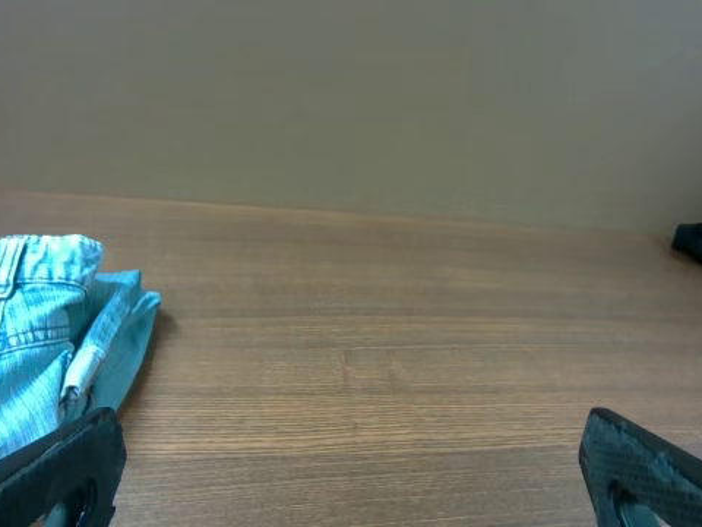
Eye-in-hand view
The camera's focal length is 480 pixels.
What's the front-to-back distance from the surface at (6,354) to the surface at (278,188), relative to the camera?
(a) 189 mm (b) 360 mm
b
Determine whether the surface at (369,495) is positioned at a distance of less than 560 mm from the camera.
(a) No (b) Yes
b
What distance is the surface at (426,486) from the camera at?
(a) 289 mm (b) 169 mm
a
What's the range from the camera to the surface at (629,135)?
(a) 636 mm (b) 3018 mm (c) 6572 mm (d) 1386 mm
a
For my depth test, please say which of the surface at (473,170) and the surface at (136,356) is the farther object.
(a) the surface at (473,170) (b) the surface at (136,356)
a
